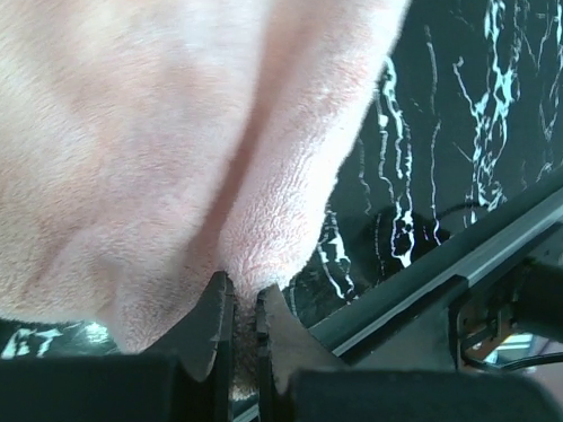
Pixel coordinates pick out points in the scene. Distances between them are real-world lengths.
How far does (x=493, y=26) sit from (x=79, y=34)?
0.293 m

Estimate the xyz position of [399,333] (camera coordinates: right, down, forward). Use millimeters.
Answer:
(83, 86, 310)

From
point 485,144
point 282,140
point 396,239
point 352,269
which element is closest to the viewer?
point 282,140

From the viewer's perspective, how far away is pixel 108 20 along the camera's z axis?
0.502 feet

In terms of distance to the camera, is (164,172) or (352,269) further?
(352,269)

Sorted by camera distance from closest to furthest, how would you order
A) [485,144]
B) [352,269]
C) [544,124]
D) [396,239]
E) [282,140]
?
[282,140] → [352,269] → [396,239] → [485,144] → [544,124]

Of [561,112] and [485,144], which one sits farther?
[561,112]

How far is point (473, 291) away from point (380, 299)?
0.351ft

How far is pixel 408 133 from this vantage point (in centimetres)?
28.6

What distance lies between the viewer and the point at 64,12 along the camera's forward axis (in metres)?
0.147

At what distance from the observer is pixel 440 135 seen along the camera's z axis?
1.009 ft

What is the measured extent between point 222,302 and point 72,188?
0.253ft

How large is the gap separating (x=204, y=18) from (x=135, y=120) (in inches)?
1.83

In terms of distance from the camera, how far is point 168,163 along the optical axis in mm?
157

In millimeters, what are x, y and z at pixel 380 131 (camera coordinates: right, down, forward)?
(59, -47, 269)

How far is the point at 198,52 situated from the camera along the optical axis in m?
0.164

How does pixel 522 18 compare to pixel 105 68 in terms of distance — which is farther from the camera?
pixel 522 18

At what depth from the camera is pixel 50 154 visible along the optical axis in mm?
150

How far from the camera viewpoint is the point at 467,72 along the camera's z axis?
31.7 cm

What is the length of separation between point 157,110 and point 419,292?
0.249m

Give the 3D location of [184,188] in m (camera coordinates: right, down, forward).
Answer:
(-0.035, -0.008, 0.156)

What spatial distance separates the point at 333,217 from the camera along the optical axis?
0.831 feet

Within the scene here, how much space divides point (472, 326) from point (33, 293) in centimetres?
32.4
